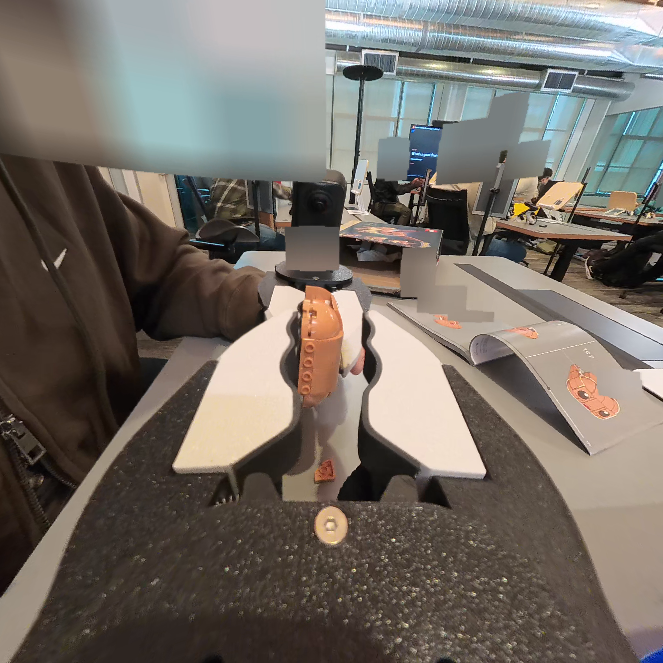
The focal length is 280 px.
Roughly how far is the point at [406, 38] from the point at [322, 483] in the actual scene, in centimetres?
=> 567.3 cm
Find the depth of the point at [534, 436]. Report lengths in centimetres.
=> 25.5 cm
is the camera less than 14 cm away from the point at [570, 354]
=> no
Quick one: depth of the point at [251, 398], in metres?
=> 0.080 m
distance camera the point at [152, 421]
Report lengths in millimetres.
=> 72 mm
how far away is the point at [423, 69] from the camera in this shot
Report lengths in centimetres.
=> 471.4 cm
